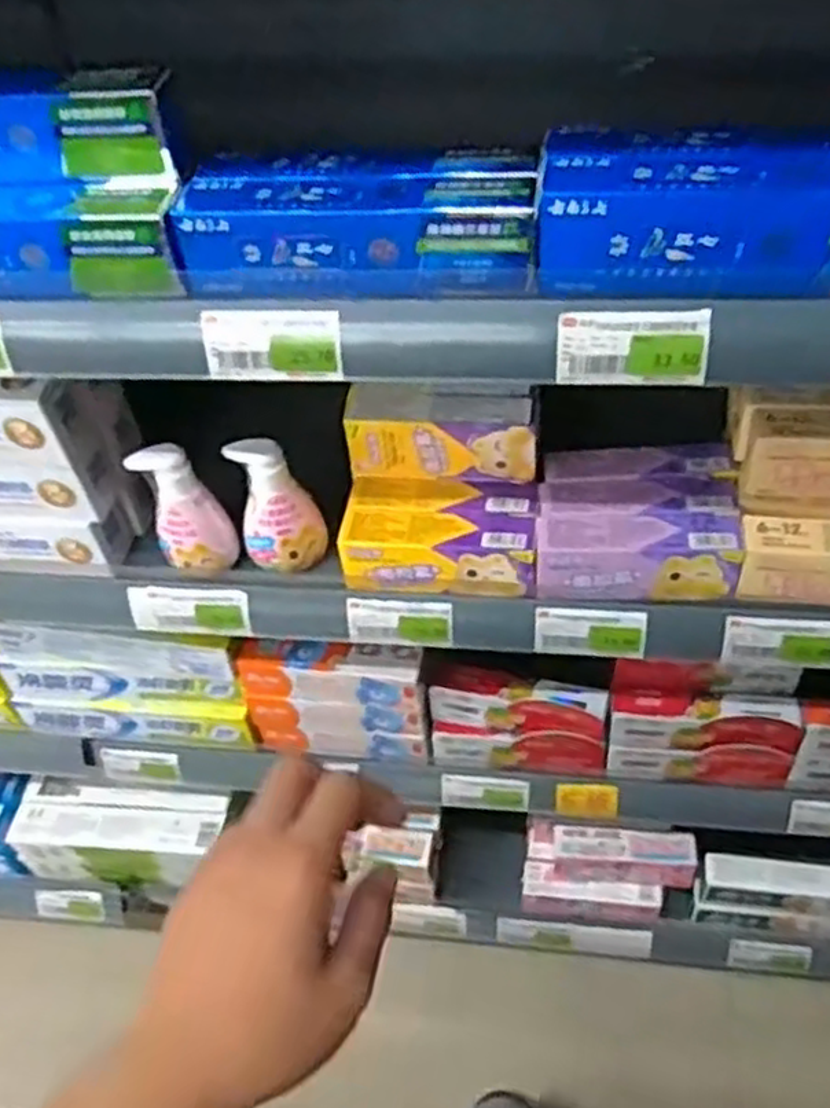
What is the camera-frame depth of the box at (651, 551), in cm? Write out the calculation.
Edges: (536, 556), (743, 556)
Physical size across the line of sight ≈ 14.9 cm
Size in the image = 743 − 536 = 207 px
Focal length ≈ 910 px
Distance from the camera = focal length × physical size / size in the image = 910 × 14.9 / 207 = 65.5 cm
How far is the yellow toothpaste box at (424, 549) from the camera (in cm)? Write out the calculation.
Edges: (336, 545), (535, 559)
Physical size across the line of sight ≈ 14.8 cm
Size in the image = √((535 − 336)² + (559 − 545)²) = 199 px
Distance from the camera = focal length × physical size / size in the image = 910 × 14.8 / 199 = 67.7 cm
